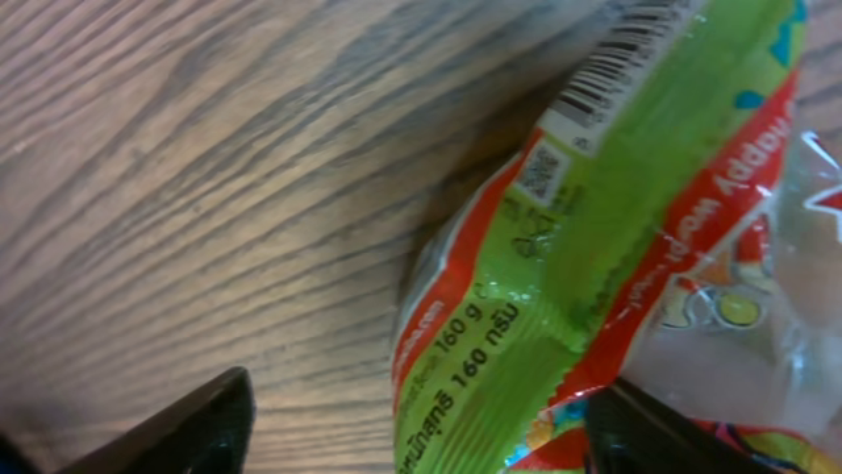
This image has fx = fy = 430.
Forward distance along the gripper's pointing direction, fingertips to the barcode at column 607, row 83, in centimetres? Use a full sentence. Moving straight along its axis, the tool tip reaches the level of the barcode at column 607, row 83 after 2 cm.
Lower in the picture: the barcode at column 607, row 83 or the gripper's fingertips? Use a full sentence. In the picture, the gripper's fingertips appear lower than the barcode at column 607, row 83.
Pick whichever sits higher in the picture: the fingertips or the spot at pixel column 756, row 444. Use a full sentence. The fingertips are higher in the picture.
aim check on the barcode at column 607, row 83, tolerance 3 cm no
